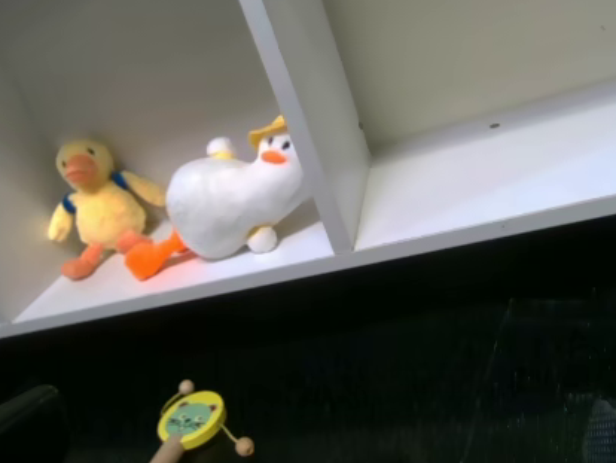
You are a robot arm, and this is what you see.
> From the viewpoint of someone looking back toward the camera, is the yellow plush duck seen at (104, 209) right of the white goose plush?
yes
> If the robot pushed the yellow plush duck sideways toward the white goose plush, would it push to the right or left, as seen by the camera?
right
